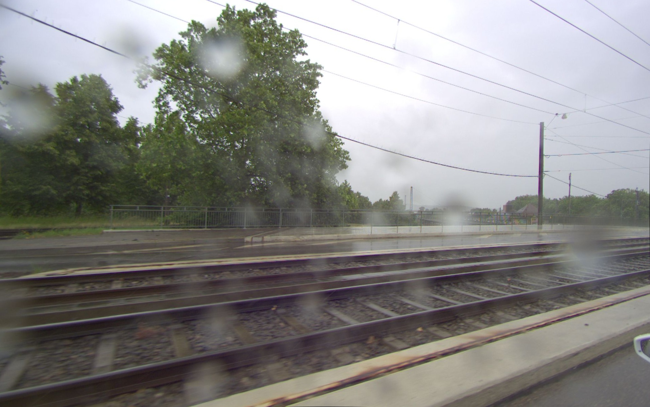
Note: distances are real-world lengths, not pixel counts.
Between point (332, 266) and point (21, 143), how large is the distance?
733 cm

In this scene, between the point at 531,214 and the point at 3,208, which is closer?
the point at 3,208

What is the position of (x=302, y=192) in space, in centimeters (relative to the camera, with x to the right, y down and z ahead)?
(-168, -91, 2274)

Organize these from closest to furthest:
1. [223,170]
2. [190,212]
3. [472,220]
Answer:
[223,170]
[190,212]
[472,220]

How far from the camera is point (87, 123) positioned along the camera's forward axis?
1091 inches

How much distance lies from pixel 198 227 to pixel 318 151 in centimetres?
818

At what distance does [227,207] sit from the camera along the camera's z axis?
2065cm

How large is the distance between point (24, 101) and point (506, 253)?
3276 centimetres

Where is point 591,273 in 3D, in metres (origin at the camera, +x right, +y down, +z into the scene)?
(6.19, 1.52, 7.80)

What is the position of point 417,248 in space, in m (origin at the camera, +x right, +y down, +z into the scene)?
(2.79, 1.28, 10.36)

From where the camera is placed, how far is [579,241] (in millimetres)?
15618

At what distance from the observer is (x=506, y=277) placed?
7125 mm

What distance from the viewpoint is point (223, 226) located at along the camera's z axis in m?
19.6

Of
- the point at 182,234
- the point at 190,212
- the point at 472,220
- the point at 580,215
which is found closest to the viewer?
the point at 182,234

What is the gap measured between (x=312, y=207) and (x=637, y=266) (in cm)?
1725

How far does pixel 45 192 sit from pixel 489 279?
37.0 ft

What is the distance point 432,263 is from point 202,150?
14.1 m

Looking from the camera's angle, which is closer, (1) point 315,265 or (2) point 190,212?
(1) point 315,265

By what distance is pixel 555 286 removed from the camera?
5808 millimetres

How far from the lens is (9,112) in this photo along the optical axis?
24.4 m

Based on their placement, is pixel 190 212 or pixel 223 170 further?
pixel 190 212

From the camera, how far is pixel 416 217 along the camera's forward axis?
90.6 feet

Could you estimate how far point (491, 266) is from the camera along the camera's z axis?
822 centimetres
